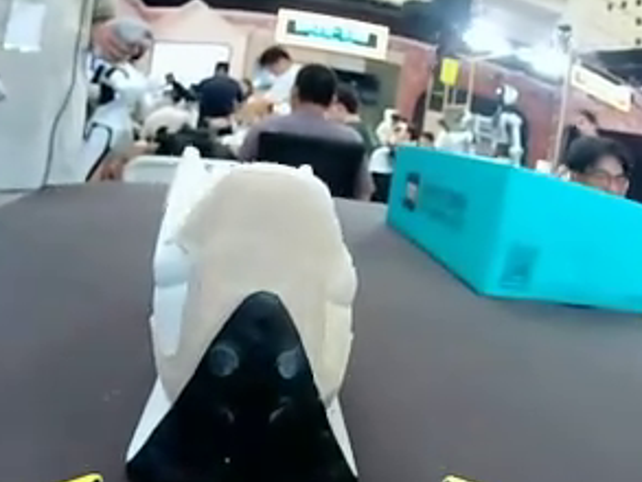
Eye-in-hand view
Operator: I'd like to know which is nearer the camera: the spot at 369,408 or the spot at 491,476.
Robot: The spot at 491,476
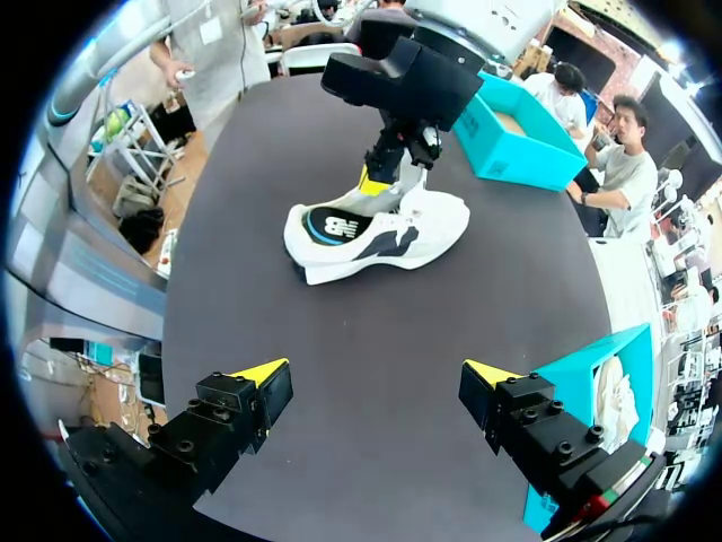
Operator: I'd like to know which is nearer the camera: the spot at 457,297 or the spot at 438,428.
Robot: The spot at 438,428
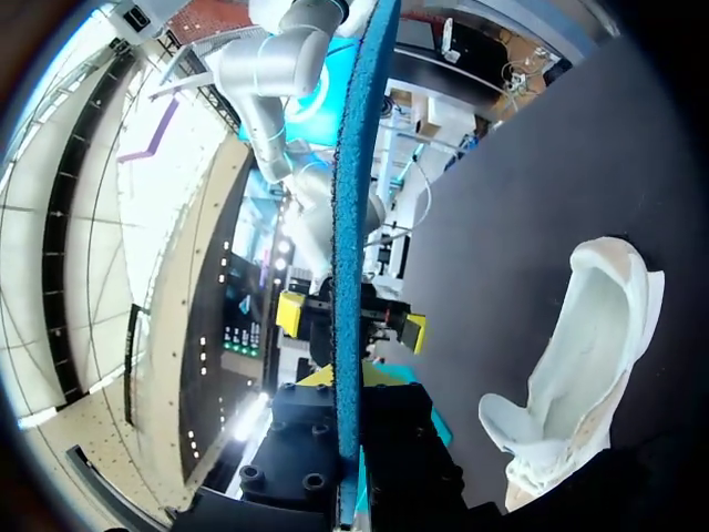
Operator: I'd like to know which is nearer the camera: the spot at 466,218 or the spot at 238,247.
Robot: The spot at 466,218
